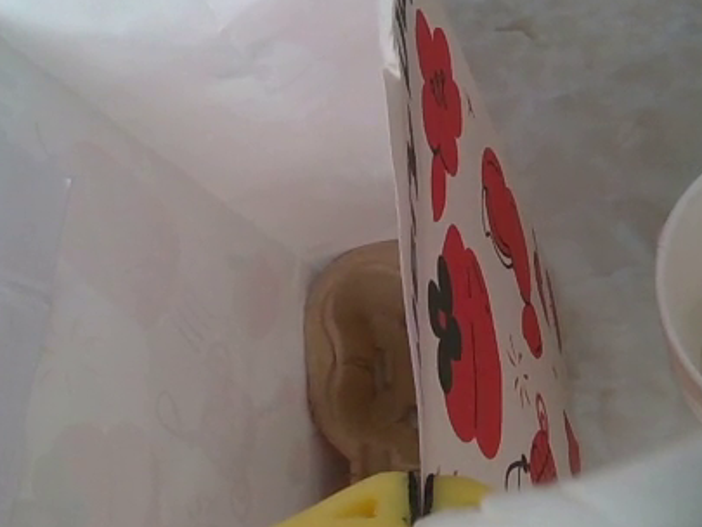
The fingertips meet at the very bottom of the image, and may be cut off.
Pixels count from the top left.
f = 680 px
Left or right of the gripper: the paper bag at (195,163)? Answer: left
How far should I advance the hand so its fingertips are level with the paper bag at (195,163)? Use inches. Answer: 6.3
